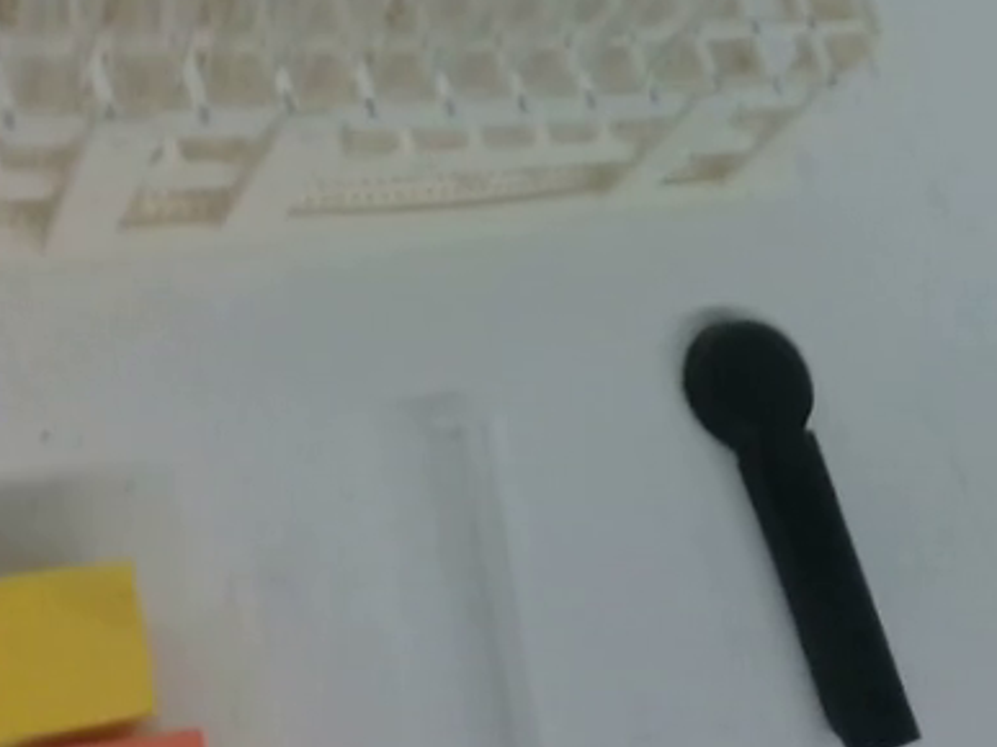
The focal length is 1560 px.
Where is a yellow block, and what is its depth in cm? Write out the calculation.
Location: (52, 663)
Endpoints: (38, 572), (62, 735)
Span in the image = √((62 − 38)² + (735 − 572)²) = 165 px
True span ≈ 3.5 cm
Distance from the camera = focal length × true span / span in the image = 1560 × 3.5 / 165 = 33.1 cm
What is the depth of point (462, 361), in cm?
41.6
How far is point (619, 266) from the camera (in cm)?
45.1
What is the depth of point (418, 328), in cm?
41.4
